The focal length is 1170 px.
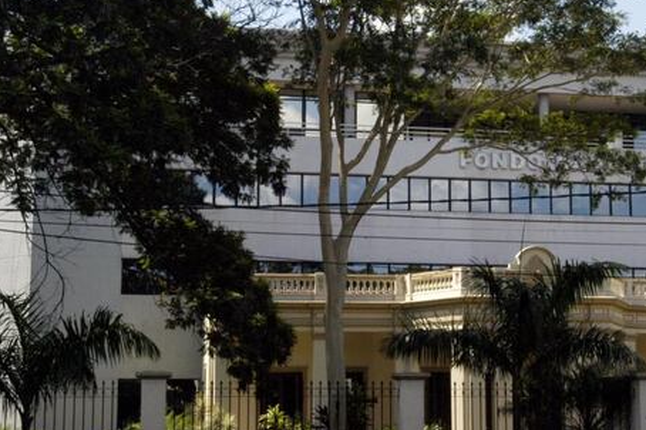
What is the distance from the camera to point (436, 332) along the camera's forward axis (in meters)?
19.5

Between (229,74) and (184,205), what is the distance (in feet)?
8.63

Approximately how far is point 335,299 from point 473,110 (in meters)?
4.91

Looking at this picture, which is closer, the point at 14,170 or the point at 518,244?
the point at 14,170

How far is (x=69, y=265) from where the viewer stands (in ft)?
114

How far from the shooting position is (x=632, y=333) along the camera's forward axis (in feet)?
112

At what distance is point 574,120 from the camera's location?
23.6m

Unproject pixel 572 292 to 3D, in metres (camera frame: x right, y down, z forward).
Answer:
(4.17, 1.30, 19.30)

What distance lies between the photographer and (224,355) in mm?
21227

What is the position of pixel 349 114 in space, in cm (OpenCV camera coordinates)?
(93, -351, 4094)

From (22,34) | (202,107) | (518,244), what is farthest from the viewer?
(518,244)

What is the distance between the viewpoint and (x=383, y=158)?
23007mm

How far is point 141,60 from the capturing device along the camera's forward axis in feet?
58.8

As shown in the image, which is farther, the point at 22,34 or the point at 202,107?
the point at 202,107

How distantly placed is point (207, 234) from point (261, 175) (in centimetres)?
159

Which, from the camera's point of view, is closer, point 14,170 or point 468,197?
point 14,170

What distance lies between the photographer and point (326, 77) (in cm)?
2181

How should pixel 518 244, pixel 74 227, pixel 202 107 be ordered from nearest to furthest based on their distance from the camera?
pixel 202 107 < pixel 74 227 < pixel 518 244

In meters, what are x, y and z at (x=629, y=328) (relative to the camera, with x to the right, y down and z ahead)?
(9.11, 3.36, 34.17)

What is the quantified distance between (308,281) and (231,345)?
506 inches

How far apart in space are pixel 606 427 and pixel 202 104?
9138mm

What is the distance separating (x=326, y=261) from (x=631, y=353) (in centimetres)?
607

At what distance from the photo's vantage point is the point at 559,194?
41.3m
